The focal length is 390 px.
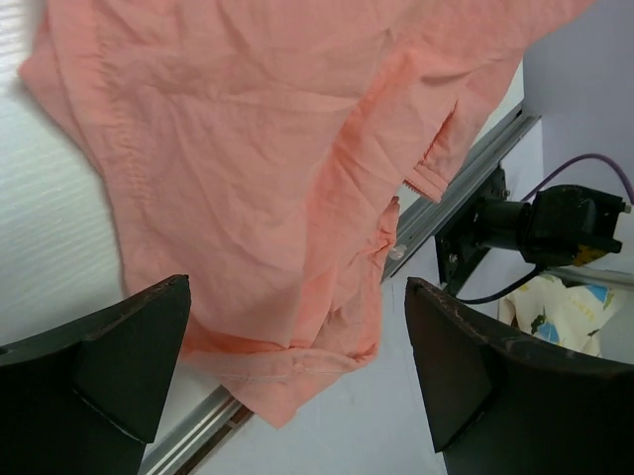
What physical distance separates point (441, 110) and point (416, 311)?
134 mm

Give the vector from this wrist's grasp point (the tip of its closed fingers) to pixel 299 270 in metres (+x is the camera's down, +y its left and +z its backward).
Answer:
(-0.002, 0.000, -0.048)

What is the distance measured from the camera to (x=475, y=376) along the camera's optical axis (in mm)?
84

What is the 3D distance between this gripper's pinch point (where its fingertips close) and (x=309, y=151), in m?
0.057

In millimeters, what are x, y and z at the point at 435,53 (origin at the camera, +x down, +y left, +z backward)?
(-97, -65, -199)

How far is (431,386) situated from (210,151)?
0.124 m

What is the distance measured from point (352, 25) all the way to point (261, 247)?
0.100 metres

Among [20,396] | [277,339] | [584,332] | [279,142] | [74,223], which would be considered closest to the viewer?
[20,396]

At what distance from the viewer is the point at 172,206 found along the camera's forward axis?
7.22 inches

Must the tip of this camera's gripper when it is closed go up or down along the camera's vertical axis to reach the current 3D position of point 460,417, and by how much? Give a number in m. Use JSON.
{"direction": "down", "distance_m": 0.026}

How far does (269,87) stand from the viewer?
0.491ft

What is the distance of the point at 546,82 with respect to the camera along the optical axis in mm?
623

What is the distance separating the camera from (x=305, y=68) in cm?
14.5

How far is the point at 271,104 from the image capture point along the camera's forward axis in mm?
152

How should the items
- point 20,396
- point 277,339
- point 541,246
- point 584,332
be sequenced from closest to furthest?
point 20,396 < point 277,339 < point 541,246 < point 584,332

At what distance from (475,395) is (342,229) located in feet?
0.469

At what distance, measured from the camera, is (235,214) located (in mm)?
175

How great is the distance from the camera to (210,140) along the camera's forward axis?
0.164 meters

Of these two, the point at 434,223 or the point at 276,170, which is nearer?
the point at 276,170

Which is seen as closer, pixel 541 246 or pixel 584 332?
pixel 541 246

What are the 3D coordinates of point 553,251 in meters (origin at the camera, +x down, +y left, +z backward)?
(0.012, -0.268, -0.424)

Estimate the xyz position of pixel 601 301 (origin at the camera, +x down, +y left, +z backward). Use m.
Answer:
(0.117, -0.571, -0.751)

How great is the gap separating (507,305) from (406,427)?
0.315 metres

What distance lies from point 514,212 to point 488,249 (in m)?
0.119

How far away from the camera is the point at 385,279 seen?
15.23 inches

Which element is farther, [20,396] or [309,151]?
[309,151]

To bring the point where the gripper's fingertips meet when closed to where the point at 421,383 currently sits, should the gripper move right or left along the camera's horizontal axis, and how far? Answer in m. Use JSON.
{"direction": "right", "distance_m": 0.042}
